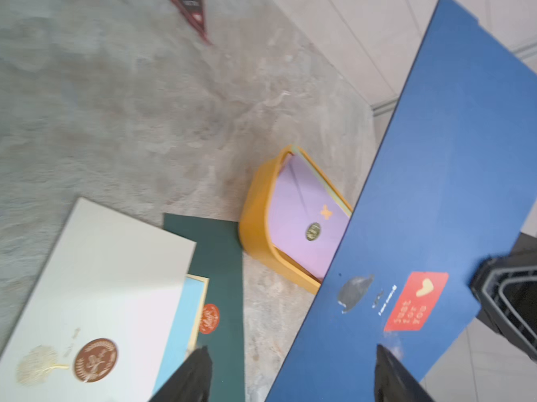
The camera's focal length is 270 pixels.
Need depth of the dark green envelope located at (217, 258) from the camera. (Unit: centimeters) 32.0 cm
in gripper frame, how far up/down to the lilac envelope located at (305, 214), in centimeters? Down by 10.5 cm
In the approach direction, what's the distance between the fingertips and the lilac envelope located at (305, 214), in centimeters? 28.2 cm
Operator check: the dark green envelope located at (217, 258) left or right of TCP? Left
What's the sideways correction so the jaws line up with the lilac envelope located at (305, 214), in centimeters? Right by 1.4 cm
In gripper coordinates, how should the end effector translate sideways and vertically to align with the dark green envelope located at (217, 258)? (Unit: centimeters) Left by 9.3 cm and down by 11.2 cm
